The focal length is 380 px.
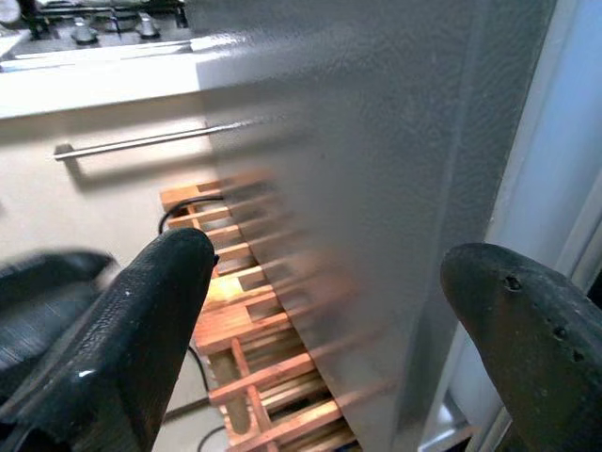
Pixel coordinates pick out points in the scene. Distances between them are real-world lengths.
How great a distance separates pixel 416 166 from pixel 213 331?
25.3 cm

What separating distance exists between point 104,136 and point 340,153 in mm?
392

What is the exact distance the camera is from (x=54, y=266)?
0.171 metres

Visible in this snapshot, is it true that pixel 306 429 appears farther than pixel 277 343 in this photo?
No

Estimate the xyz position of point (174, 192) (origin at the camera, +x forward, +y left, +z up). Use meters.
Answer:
(0.503, 0.168, 0.038)

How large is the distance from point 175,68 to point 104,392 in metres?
0.445

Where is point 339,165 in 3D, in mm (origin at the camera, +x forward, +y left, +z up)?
(166, -17, 24)

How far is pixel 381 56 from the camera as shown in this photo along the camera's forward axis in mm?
120

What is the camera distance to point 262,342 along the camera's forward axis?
1.075ft

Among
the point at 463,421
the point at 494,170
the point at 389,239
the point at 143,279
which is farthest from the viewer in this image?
the point at 463,421

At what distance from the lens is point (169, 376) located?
0.075 m

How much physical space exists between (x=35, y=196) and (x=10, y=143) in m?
0.067

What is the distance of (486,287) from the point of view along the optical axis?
0.266ft

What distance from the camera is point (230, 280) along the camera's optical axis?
1.202 ft

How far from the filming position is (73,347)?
0.186 ft

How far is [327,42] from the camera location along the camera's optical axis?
147 millimetres

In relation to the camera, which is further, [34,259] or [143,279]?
[34,259]

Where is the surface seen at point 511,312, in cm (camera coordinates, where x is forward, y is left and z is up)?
(7.4, -4.2, -1.8)

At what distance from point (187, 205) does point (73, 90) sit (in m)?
0.180

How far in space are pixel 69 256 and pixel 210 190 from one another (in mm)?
361

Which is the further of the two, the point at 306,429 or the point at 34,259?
the point at 306,429

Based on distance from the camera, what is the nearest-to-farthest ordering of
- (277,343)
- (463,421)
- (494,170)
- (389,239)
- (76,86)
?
(494,170), (389,239), (463,421), (277,343), (76,86)

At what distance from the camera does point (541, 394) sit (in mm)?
69
